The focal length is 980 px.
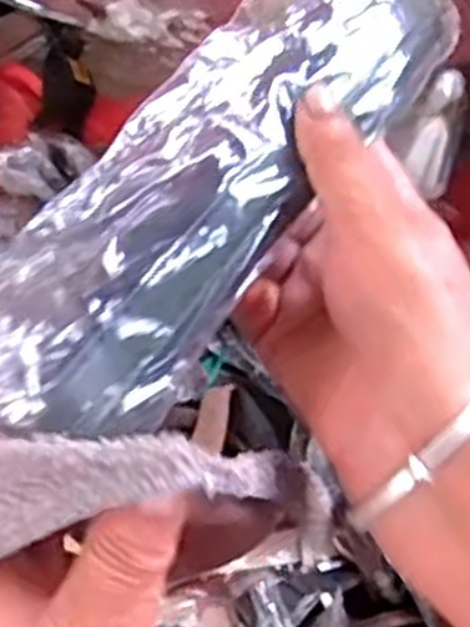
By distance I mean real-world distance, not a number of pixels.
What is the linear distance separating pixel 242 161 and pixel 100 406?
0.092 m

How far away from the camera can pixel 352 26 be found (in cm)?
35.6

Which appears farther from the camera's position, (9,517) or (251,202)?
(251,202)

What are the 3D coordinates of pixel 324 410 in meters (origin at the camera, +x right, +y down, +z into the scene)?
(0.028, 0.030, 0.312)

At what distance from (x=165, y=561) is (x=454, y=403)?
0.097 m

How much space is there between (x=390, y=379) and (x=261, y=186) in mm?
75

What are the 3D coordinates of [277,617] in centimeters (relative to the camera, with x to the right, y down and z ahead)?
(3.1, 22.8, 75.1)

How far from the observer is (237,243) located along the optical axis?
12.31 inches

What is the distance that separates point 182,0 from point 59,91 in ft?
0.579

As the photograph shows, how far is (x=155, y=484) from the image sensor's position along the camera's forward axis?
24.3 centimetres

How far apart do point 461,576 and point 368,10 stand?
202 mm

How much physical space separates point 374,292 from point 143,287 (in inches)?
2.72

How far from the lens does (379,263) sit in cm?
29.9

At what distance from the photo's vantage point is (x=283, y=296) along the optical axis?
349 mm

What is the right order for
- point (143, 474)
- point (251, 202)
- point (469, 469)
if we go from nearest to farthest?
point (143, 474) < point (469, 469) < point (251, 202)

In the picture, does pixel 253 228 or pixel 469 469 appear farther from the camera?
pixel 253 228

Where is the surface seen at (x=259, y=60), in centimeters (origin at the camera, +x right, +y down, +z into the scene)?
(0.9, -8.9, 33.9)

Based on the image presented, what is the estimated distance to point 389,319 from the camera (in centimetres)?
29.3

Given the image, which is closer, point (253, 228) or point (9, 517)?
point (9, 517)

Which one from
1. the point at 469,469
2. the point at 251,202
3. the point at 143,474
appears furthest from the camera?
the point at 251,202

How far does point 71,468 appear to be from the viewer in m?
0.254

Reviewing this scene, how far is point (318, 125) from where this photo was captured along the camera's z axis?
0.324m

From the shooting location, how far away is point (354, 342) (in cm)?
30.2
